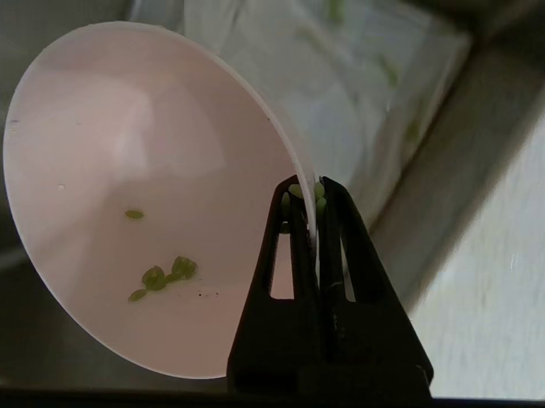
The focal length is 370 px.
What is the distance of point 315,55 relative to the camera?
16.32 inches

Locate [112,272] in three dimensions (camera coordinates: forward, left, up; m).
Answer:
(0.181, 0.079, -0.034)

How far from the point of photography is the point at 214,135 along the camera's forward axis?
0.17 m

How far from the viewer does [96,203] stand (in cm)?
18.1

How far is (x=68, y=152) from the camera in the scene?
6.55 inches

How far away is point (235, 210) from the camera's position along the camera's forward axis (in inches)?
6.90

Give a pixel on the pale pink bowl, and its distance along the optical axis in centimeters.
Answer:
(126,169), 18.2 centimeters

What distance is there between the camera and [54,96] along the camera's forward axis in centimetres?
14.8

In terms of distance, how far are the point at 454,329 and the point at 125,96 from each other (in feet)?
0.78

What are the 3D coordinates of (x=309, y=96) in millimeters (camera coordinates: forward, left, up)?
(424, -43, 125)

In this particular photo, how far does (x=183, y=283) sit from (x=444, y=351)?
6.96 inches

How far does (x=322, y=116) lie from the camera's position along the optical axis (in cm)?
42.5

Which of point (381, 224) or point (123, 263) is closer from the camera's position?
point (123, 263)

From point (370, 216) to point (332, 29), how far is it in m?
0.21

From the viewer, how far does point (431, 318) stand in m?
0.24

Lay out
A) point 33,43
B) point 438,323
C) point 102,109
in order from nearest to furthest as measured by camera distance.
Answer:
point 102,109, point 438,323, point 33,43

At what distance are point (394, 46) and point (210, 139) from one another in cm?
30.9

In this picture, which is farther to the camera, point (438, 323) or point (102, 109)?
point (438, 323)
